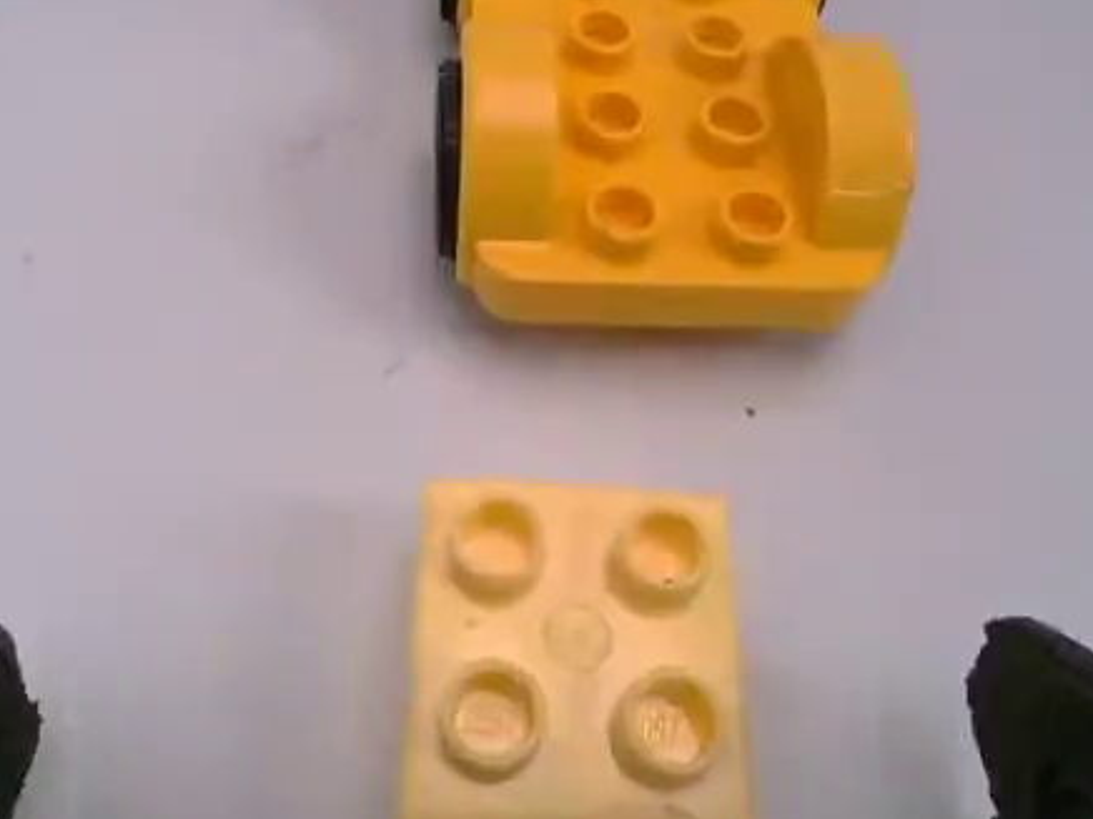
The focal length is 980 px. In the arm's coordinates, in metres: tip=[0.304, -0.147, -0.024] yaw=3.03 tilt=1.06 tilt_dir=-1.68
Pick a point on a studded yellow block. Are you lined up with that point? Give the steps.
Studded yellow block: pixel (688, 161)
Spot straight below the gripper: (505, 677)
Gap right in the image ≈ 0.024 m
Gap up in the image ≈ 0.064 m
Image right, in the arm's axes = (cos(yaw), sin(yaw)) = (cos(3.03), sin(3.03)) = (-0.994, 0.111)
Image up, in the arm's axes = (-sin(yaw), cos(yaw)) = (-0.111, -0.994)
Move = gap right × image right + gap up × image up = 0.024 × (-0.994, 0.111) + 0.064 × (-0.111, -0.994) = (-0.031, -0.061) m
Target = tip + move = (0.304, -0.147) + (-0.031, -0.061) = (0.273, -0.208) m
Length of the move = √((-0.031)² + (-0.061)²) = 0.068 m
Lined up (within 0.02 m)? 0.068 ≥ 0.02, so no
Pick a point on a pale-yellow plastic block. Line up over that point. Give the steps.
Pale-yellow plastic block: pixel (575, 725)
Spot straight below the gripper: (505, 677)
Gap right in the image ≈ 0.006 m
Gap up in the image ≈ -0.005 m
Image right, in the arm's axes = (cos(yaw), sin(yaw)) = (cos(3.03), sin(3.03)) = (-0.994, 0.111)
Image up, in the arm's axes = (-sin(yaw), cos(yaw)) = (-0.111, -0.994)
Move = gap right × image right + gap up × image up = 0.006 × (-0.994, 0.111) + (-0.005) × (-0.111, -0.994) = (-0.005, 0.006) m
Target = tip + move = (0.304, -0.147) + (-0.005, 0.006) = (0.299, -0.141) m
Length of the move = √((-0.005)² + 0.006²) = 0.008 m
Lined up already (within 0.02 m)? 0.008 < 0.02, so yes
